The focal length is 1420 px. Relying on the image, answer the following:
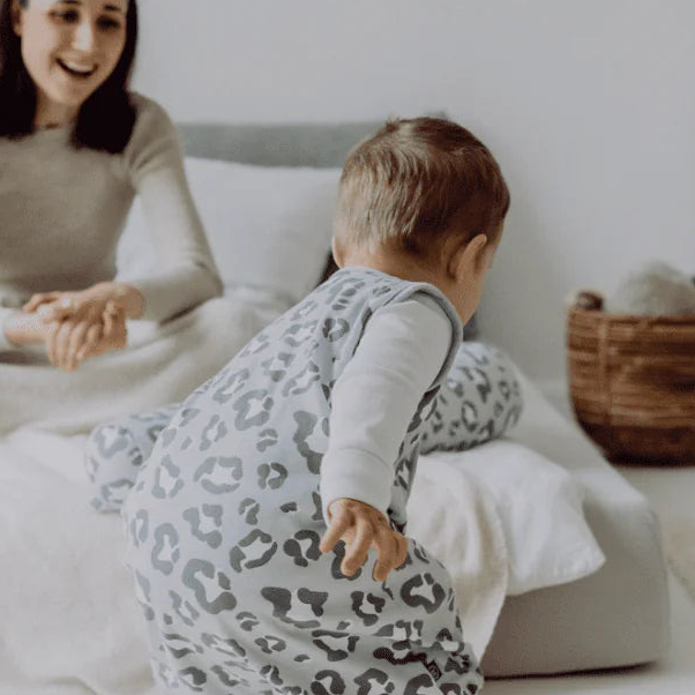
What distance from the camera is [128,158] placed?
208cm

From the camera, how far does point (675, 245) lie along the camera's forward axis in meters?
3.17

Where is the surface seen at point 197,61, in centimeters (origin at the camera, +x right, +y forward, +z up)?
(-32, 299, 61)

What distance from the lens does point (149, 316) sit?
1.91 meters

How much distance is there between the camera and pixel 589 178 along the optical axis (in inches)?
123

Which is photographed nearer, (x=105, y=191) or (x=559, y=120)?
(x=105, y=191)

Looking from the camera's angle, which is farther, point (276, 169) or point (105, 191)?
point (276, 169)

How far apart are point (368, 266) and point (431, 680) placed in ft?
1.16

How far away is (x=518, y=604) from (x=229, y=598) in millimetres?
628

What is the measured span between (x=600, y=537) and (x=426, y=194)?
26.2 inches

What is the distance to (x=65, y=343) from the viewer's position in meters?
1.71

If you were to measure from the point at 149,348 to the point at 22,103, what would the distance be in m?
0.41

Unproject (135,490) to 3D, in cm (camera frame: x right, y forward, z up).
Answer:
(-18, 122, -12)

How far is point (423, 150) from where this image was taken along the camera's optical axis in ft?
3.92

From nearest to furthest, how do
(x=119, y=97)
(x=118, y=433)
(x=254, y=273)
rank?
1. (x=118, y=433)
2. (x=119, y=97)
3. (x=254, y=273)

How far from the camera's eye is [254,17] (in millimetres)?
2987

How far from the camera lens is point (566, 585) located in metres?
1.68

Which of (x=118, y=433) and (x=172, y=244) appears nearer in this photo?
(x=118, y=433)

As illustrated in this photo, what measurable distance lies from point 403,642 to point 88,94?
3.61 feet

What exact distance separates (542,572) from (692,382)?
3.99ft

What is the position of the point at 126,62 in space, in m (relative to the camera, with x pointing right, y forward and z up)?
(-0.32, 2.05, 0.42)

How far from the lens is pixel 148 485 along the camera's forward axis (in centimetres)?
120

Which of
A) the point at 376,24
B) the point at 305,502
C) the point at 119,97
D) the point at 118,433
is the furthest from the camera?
the point at 376,24
